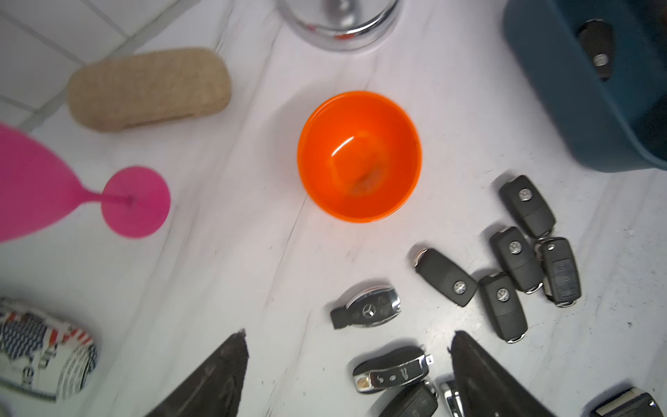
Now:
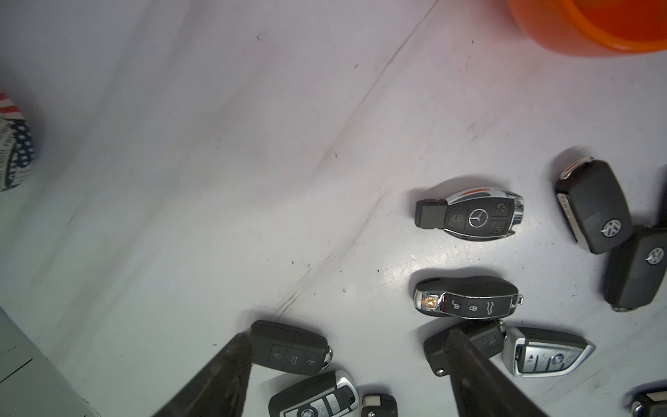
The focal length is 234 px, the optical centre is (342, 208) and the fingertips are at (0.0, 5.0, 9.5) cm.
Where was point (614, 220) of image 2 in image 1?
[458, 281]
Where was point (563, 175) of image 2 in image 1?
[415, 262]
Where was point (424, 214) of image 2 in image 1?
[334, 320]
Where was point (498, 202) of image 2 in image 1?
[377, 296]
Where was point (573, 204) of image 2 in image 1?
[426, 279]
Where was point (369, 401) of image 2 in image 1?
out of view
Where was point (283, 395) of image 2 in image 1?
out of view
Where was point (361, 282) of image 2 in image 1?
[314, 382]
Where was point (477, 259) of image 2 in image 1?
[389, 336]
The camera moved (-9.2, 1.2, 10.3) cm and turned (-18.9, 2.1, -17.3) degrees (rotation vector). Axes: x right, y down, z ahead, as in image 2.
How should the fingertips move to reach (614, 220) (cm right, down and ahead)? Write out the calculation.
In image 1: (458, 281)
Lens distortion: small
Corrected for the turn = (458, 281) rotated by (18.9, -2.1, 17.3) degrees = (427, 229)
Shift in x = 427 − 614 = -187 px
Pixels from centre = 427 − 342 = 85 px
Depth = (focal length × move right − pixels from centre × move ahead) / shift = (234 × (-9.2) − 85 × 10.3) / (-187) = (-2152.8 − 875.5) / (-187) = -3028.3 / (-187) = 16.2 cm
Right of the camera = (x − centre x) × depth / focal length = (614 − 342) × 16.2 / 234 = 18.8 cm
Down from the camera = (y − centre y) × depth / focal length = (220 − 208) × 16.2 / 234 = 0.8 cm
From the fingertips = (right, down, depth) − fingertips = (18.8, 0.8, 16.2) − (0.0, 5.0, 9.5) = (18.8, -4.2, 6.7) cm
Would closing now pinch that exact spot? no
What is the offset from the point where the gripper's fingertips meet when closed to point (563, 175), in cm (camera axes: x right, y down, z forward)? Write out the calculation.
In image 1: (415, 262)
Lens distortion: small
Corrected for the turn = (415, 262) rotated by (18.9, -2.1, 17.3) degrees = (396, 202)
Shift in x = 396 − 563 = -167 px
Pixels from centre = 396 − 342 = 54 px
Depth = (focal length × move right − pixels from centre × move ahead) / shift = (234 × (-9.2) − 54 × 10.3) / (-167) = (-2152.8 − 556.2) / (-167) = -2709 / (-167) = 16.2 cm
Right of the camera ≈ 15.3 cm
Down from the camera ≈ -2.1 cm
From the fingertips = (right, down, depth) − fingertips = (15.3, -2.1, 16.2) − (0.0, 5.0, 9.5) = (15.3, -7.1, 6.7) cm
Would closing now pinch that exact spot? no
